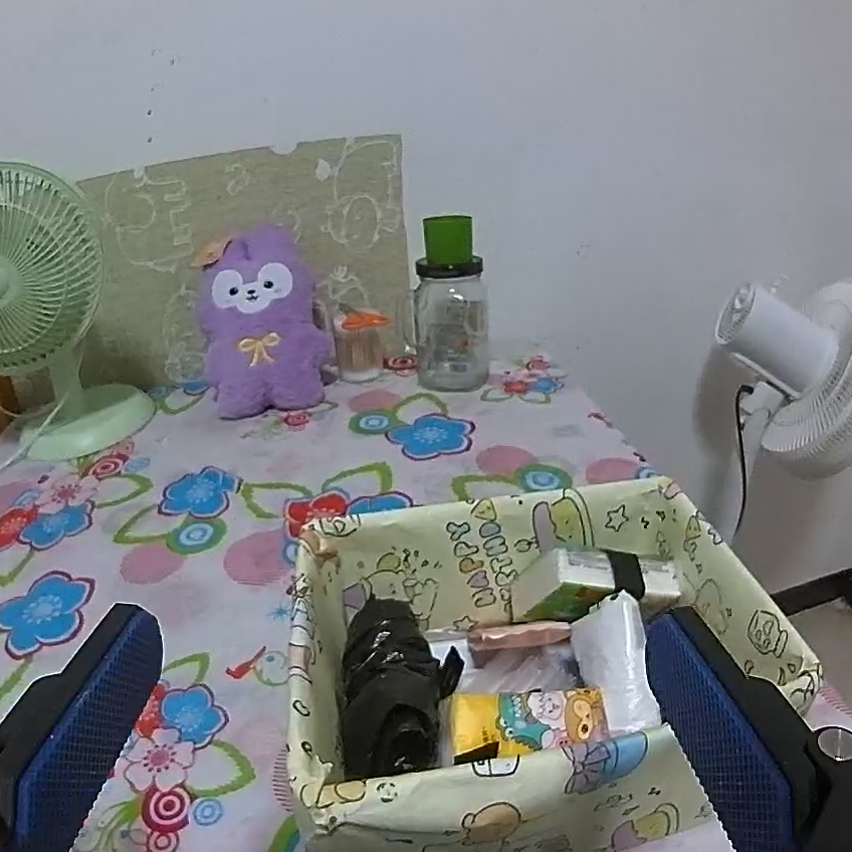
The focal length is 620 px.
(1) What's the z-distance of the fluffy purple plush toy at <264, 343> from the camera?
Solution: approximately 64 centimetres
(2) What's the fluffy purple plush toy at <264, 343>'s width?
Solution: approximately 12 centimetres
